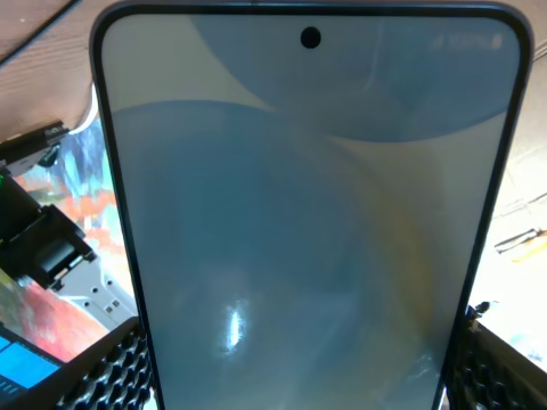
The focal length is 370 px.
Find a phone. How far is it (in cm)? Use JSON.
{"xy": [308, 120], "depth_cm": 6.8}
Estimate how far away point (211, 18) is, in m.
0.062
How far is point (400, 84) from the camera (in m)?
0.065
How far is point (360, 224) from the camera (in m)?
0.076
